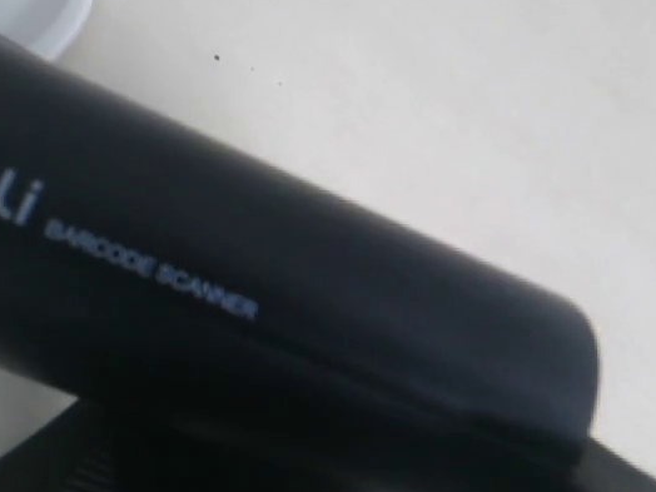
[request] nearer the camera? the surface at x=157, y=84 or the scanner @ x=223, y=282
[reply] The scanner @ x=223, y=282 is the nearer one.
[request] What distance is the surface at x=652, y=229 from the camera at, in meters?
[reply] Close to 0.224 m.
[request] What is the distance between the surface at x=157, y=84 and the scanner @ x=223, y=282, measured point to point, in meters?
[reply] Looks like 0.133 m.
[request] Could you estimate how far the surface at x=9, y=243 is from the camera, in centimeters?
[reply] The surface at x=9, y=243 sits about 6.8 cm away.
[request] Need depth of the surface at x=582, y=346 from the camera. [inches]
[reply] Close to 3.4 in.
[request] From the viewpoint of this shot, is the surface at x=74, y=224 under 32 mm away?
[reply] No
